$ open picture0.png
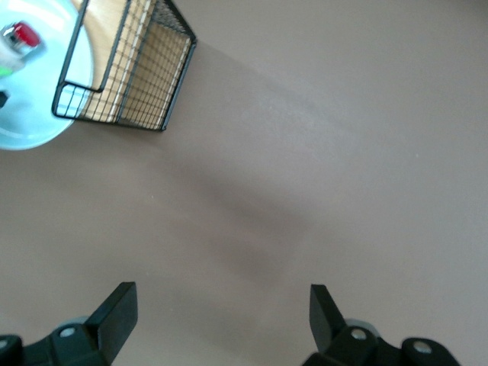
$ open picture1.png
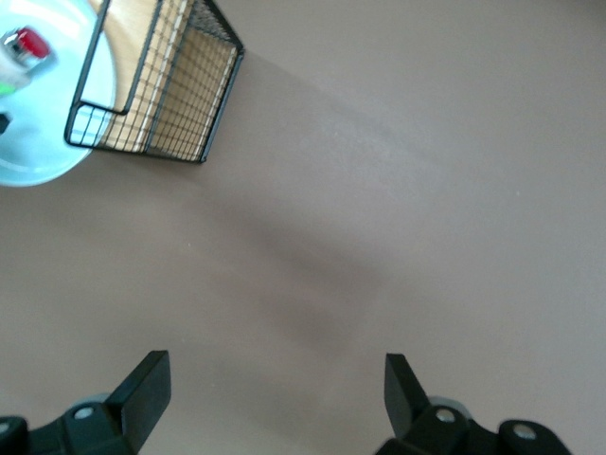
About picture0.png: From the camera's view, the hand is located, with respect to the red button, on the right.
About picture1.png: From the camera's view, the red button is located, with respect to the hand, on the left.
